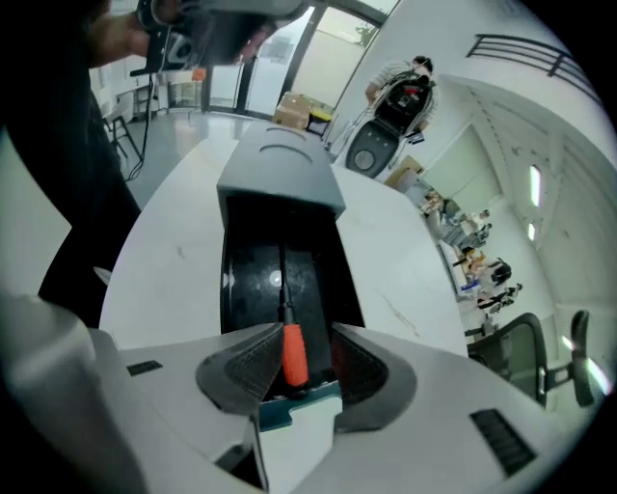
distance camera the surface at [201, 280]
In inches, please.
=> about 5.9 in
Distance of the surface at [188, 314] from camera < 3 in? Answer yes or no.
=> no
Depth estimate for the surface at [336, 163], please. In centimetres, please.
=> about 116.9 cm
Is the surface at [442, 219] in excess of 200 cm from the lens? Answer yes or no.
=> yes
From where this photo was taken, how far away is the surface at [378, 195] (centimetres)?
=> about 39.7 cm
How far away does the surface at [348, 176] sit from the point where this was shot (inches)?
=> about 15.5 in
